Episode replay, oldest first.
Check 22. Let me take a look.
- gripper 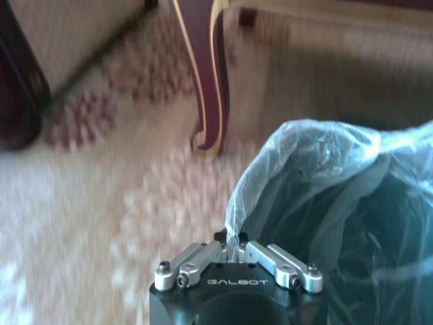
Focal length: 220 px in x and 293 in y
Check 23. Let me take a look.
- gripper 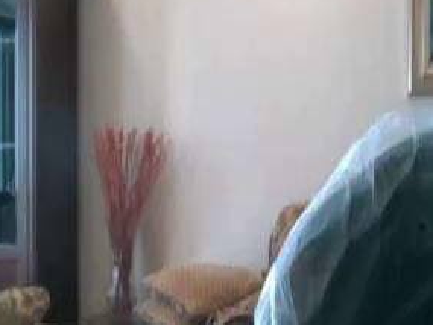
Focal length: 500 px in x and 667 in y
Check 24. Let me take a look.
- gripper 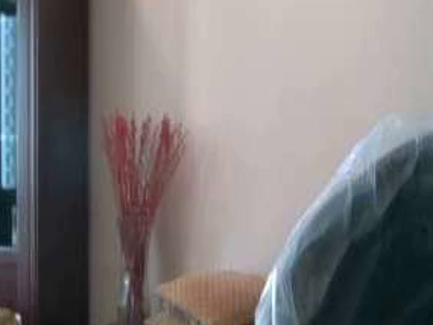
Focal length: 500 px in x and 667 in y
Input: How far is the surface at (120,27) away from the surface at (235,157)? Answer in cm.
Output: 81.7 cm or so.
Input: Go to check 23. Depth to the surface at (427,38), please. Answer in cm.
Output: Its depth is about 250.1 cm.
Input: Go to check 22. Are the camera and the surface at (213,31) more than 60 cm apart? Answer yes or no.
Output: no
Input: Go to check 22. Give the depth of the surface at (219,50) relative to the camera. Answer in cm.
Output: That's 46.7 cm.
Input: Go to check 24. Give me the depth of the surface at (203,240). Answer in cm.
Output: It's roughly 242.7 cm from the lens.
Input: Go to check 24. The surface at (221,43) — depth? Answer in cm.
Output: I'd say 246.8 cm.
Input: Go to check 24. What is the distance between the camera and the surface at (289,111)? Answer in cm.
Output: The camera is 234.1 cm from the surface at (289,111).
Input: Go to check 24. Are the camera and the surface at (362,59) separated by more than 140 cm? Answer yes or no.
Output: yes
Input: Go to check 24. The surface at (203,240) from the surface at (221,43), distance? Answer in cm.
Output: 73.5 cm
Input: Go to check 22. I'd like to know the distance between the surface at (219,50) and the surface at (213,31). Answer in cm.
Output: Somewhere around 3.4 cm.
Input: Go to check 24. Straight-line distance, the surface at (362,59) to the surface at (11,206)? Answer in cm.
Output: I get 169.2 cm.
